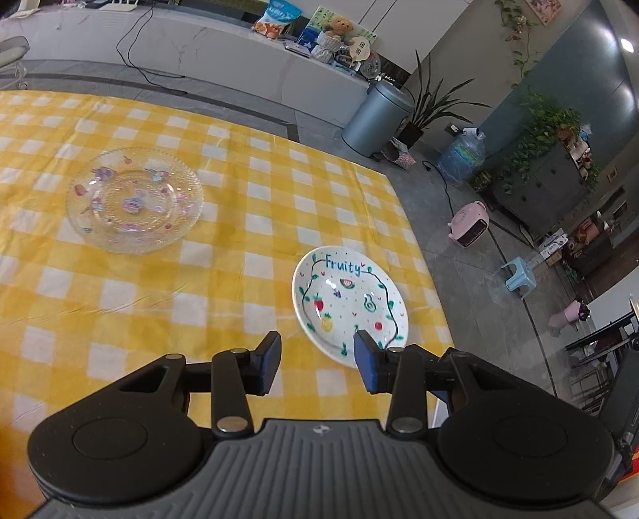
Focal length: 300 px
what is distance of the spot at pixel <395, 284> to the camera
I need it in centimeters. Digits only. 38.3
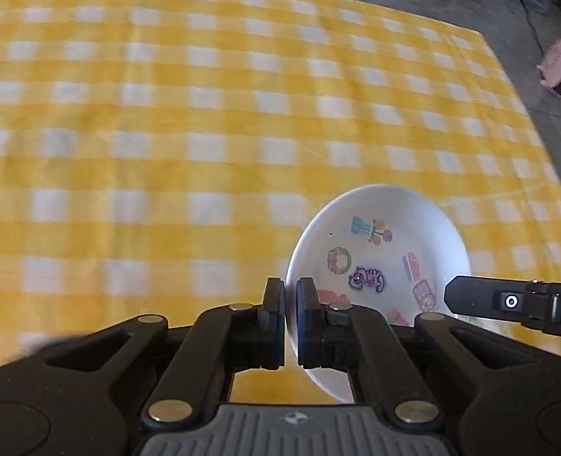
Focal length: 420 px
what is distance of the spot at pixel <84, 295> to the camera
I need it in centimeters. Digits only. 26.7
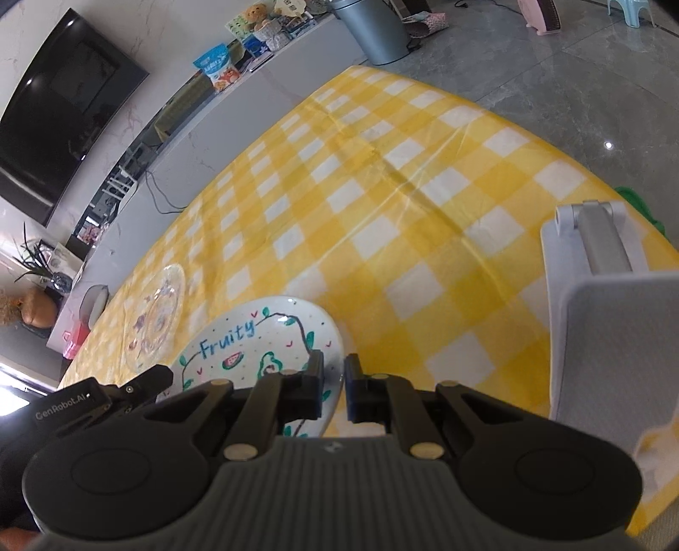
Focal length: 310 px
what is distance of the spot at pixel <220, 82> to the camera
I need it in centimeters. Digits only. 135.8
